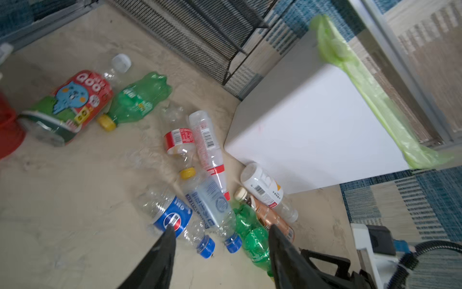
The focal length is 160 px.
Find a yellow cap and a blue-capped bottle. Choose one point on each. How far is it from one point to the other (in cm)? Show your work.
Yellow cap: at (108, 124), depth: about 29.1 cm
Blue-capped bottle: at (207, 201), depth: about 30.5 cm
Offset in the image plane: about 22.2 cm
Depth offset = 30.5 - 29.1 = 1.4 cm
Straight-line distance = sqrt(offset in the image plane^2 + depth offset^2) = sqrt(22.2^2 + 1.4^2) = 22.2 cm
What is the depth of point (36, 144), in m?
0.246
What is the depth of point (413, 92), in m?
0.469
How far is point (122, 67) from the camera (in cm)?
35.6
